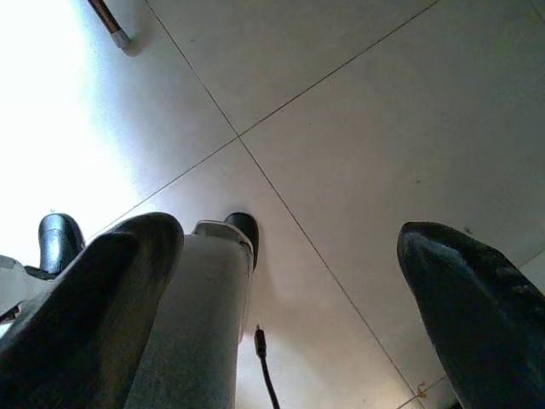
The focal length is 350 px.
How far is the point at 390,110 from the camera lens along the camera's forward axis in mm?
591

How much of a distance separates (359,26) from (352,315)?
503 mm

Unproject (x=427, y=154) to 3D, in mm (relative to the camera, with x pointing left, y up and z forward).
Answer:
(-267, 79, 593)

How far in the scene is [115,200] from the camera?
23.63 inches

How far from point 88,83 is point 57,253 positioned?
293 millimetres

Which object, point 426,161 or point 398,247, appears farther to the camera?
point 426,161

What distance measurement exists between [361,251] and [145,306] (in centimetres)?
56.1

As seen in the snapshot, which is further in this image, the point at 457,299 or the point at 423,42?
the point at 423,42

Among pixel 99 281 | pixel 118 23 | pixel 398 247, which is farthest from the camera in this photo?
pixel 118 23

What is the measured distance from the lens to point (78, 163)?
1.964 feet

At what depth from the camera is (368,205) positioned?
1.964 feet

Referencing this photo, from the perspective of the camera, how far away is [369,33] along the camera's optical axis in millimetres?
589

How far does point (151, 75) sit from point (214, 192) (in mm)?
229

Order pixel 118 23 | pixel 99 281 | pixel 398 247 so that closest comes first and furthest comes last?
pixel 99 281, pixel 398 247, pixel 118 23

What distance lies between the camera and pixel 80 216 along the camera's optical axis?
23.72 inches

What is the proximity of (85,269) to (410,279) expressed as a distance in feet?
0.259

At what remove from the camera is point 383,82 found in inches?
23.25

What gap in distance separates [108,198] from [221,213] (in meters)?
0.200

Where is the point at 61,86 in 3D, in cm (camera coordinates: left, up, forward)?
(36.4, 19.7, 59.3)

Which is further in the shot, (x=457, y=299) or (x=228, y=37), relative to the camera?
(x=228, y=37)

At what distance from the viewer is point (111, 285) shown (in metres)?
0.063

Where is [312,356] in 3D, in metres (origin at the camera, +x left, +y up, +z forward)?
(-0.073, -0.280, 0.616)

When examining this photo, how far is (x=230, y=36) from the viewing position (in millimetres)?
588
